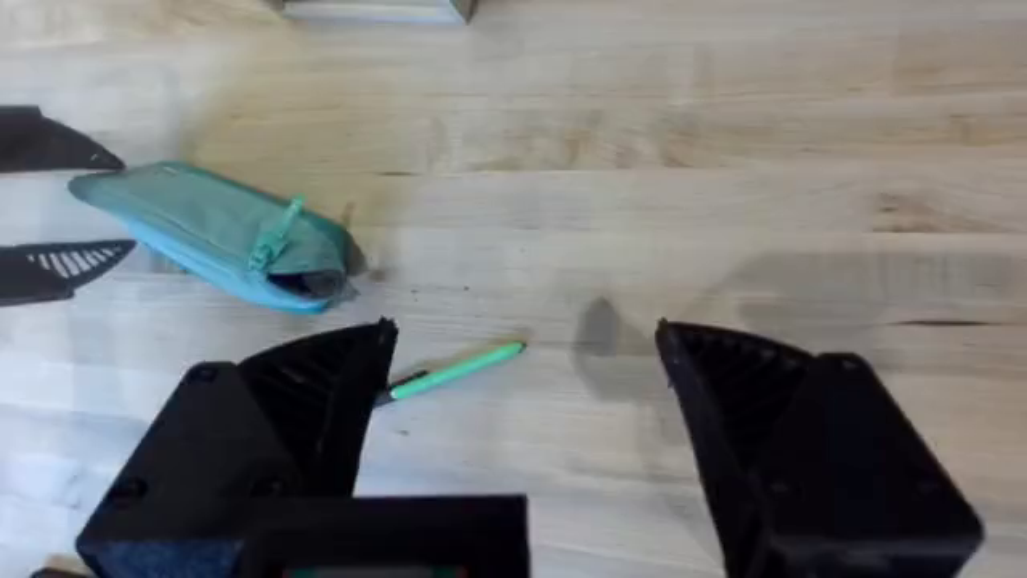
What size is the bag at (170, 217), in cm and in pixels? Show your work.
Actual span ≈ 22.0 cm
Edges: (69, 186), (346, 272)
Apparent span = sqrt((346 - 69)^2 + (272 - 186)^2) = 290 px
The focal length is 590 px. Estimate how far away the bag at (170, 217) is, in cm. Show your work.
Depth = focal length * actual span / apparent span = 590 * 22.0 / 290 = 44.8 cm
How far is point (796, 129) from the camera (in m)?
0.402
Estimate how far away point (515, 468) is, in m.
0.448
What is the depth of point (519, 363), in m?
0.451
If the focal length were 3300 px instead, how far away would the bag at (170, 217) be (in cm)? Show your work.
Depth = focal length * actual span / apparent span = 3300 * 22.0 / 290 = 250.3 cm
